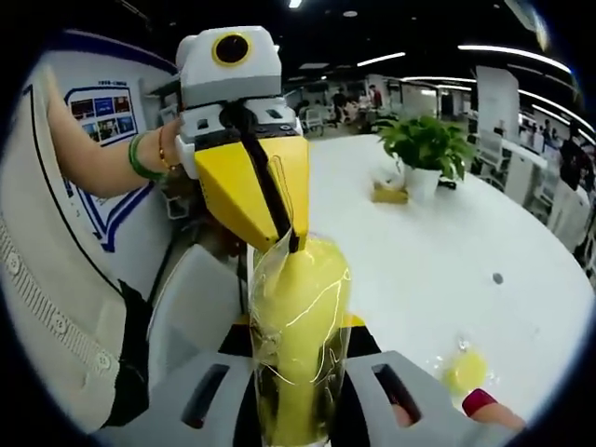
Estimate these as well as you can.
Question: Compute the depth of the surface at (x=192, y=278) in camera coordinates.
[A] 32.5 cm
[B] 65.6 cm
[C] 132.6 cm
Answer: [A]

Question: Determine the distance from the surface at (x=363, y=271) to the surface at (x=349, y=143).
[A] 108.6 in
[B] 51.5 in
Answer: [B]

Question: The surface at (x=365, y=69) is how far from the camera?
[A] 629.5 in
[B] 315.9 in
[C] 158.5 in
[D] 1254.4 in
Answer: [C]

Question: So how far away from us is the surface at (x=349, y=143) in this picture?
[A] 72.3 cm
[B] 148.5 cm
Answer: [B]

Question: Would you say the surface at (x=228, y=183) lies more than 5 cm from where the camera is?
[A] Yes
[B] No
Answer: [A]

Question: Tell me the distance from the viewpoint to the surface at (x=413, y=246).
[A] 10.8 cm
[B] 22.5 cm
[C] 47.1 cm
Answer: [C]

